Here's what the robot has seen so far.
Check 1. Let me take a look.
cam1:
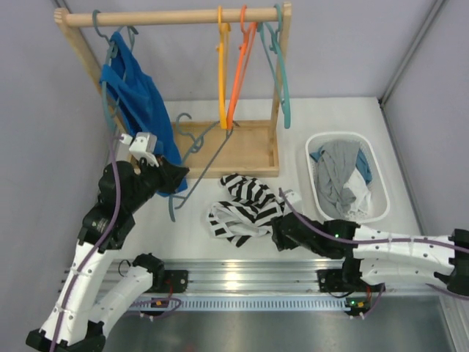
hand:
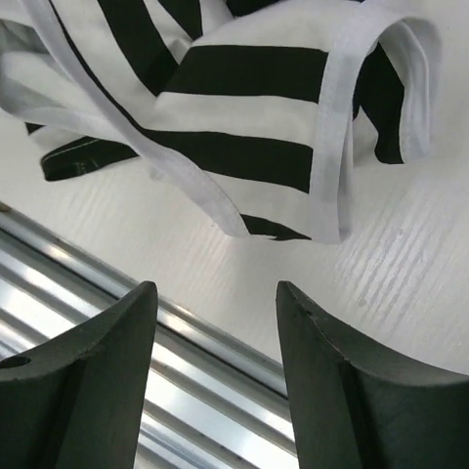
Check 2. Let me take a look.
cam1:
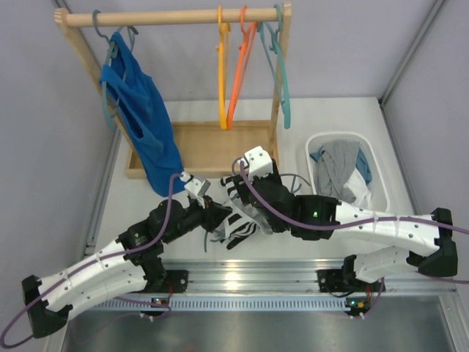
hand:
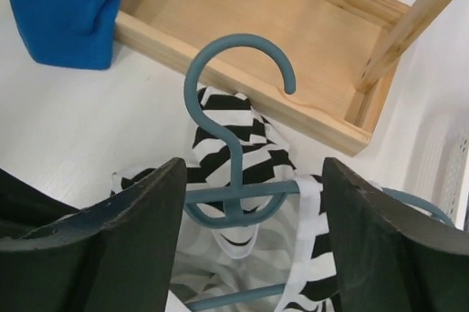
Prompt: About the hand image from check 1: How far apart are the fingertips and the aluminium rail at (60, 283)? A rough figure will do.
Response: 6 inches

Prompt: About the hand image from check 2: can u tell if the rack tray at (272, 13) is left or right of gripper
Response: right

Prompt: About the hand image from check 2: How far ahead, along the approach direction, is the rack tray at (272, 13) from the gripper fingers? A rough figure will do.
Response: 15 inches

